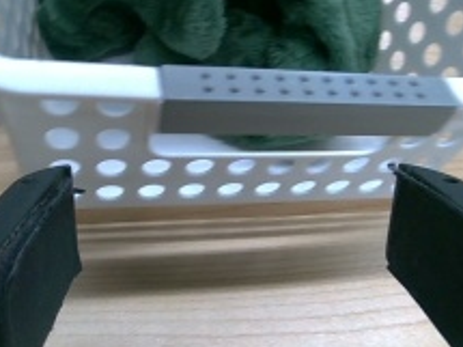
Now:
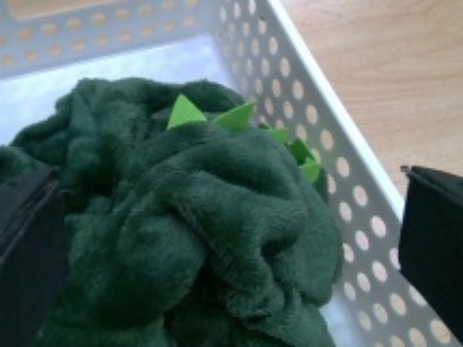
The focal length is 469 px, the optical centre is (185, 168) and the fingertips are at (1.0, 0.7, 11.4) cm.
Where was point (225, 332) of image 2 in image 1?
[260, 49]
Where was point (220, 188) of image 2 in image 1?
out of view
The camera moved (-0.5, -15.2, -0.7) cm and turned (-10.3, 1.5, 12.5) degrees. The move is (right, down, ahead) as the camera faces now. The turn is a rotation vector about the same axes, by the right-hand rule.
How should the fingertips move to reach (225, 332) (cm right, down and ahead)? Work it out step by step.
Same point in image 1: (260, 49)
Lens distortion: small
Without the rotation = (260, 49) rotated by (10.3, -1.5, -12.5) degrees = (213, -58)
Shift in y = -58 − 332 = -390 px
Pixels from centre = -58 − 168 = -226 px
Depth = (focal length × move down − pixels from centre × move ahead) ÷ shift = (469 × (-15.2) − (-226) × (-0.7)) ÷ (-390) = (-7128.8 − 158.2) ÷ (-390) = -7287 ÷ (-390) = 18.7 cm
Right of the camera = (x − centre x) × depth ÷ focal length = (225 − 185) × 18.7 ÷ 469 = 1.6 cm
Down from the camera = (y − centre y) × depth ÷ focal length = (332 − 168) × 18.7 ÷ 469 = 6.5 cm
Offset = (right, down, depth) − fingertips = (1.6, 6.5, 18.7) − (1.0, 0.7, 11.4) = (0.6, 5.8, 7.3) cm
Between the fingers? no
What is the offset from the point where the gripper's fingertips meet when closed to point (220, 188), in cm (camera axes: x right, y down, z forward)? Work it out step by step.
Same point in image 1: out of view, so can't triangulate
Depth ≈ 14.6 cm
Right of the camera = (x − centre x) × depth ÷ focal length = (220 − 185) × 14.6 ÷ 469 = 1.1 cm
Down from the camera = (y − centre y) × depth ÷ focal length = (188 − 168) × 14.6 ÷ 469 = 0.6 cm
Offset = (right, down, depth) − fingertips = (1.1, 0.6, 14.6) − (1.0, 0.7, 11.4) = (0.1, -0.1, 3.2) cm
Between the fingers? no
